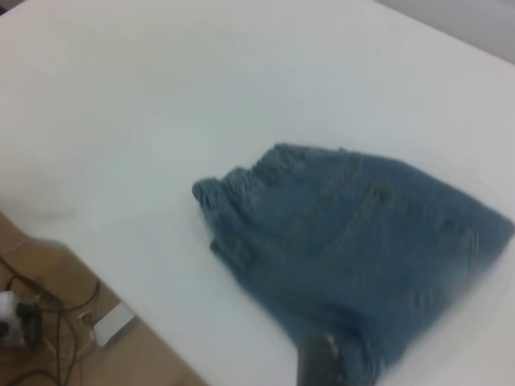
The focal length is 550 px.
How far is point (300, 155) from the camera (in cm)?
61.9
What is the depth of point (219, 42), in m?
0.822
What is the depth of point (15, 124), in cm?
78.0
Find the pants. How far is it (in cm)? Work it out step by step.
Location: (366, 246)
Endpoints: (270, 149), (439, 316)
Span in pixels = √((439 - 270)² + (316 - 149)²) = 238 px
Actual span ≈ 25.2 cm
Distance from the camera = focal length × actual span / span in pixels = 550 × 25.2 / 238 = 58.2 cm
